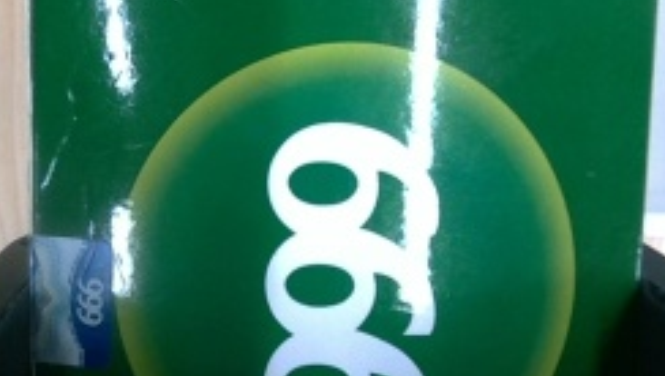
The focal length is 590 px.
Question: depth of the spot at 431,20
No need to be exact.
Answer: 3 inches

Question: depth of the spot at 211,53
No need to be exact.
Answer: 3 inches

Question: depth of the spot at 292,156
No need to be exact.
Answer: 3 inches

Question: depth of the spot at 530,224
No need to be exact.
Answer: 3 inches

